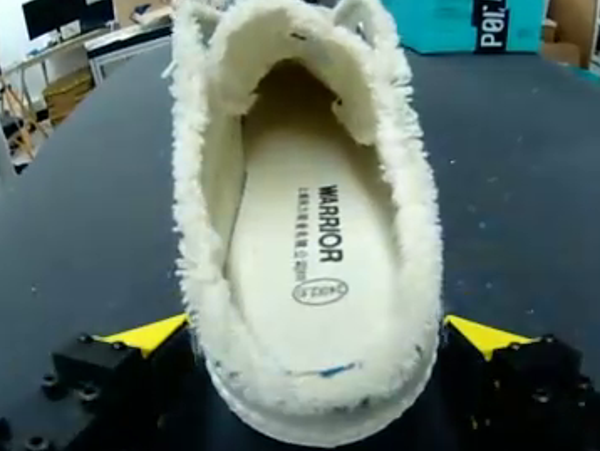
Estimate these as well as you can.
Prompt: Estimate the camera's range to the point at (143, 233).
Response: It's roughly 0.183 metres from the lens.

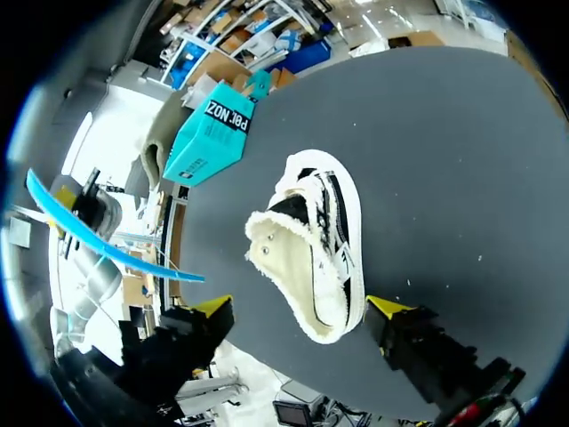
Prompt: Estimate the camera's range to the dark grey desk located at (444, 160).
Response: It's roughly 0.172 metres from the lens.

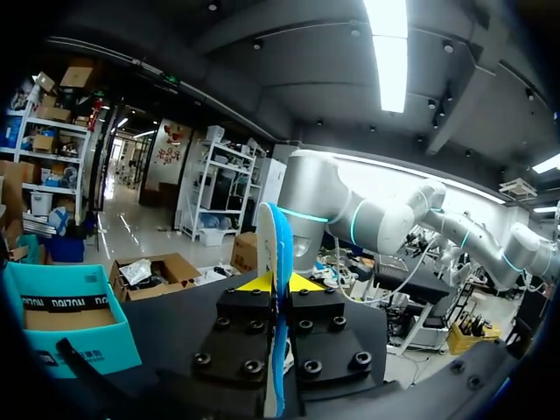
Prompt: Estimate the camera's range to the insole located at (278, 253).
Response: It's roughly 0.101 metres from the lens.

